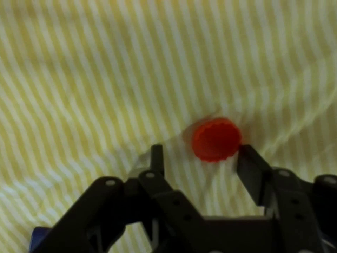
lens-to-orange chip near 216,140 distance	6.4 inches
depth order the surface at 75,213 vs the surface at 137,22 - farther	The surface at 137,22
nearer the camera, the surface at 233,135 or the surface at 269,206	The surface at 269,206
